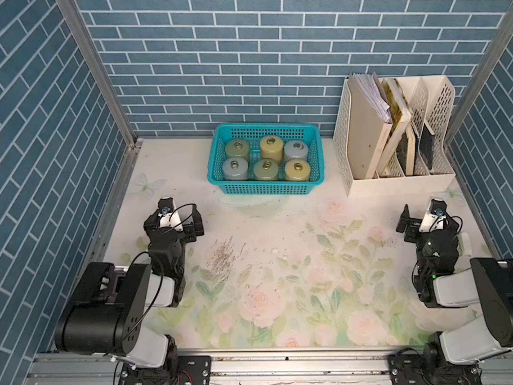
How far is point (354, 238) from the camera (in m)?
0.97
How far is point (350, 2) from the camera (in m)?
0.89
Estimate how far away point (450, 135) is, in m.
1.24
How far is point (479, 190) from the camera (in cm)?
109.8
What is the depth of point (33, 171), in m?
0.77
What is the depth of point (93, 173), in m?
1.03
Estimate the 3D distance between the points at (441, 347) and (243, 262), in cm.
50.7
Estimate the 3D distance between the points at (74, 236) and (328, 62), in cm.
90.5
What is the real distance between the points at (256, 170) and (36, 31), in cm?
65.6
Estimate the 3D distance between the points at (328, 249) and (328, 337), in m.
0.23
